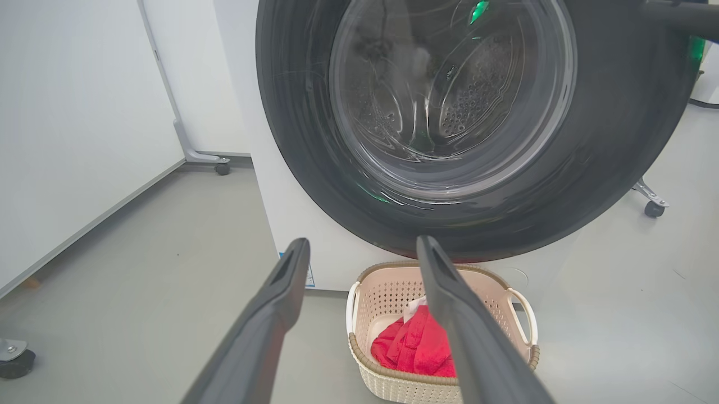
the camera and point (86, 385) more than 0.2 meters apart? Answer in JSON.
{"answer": true}
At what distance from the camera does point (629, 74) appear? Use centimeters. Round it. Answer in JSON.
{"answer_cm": 27}
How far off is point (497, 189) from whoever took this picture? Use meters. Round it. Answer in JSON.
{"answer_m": 0.37}
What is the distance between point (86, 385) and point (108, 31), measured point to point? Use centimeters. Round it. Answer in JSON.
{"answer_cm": 80}
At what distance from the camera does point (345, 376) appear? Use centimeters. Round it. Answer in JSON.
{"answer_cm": 46}
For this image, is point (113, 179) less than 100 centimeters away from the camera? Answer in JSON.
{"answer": true}
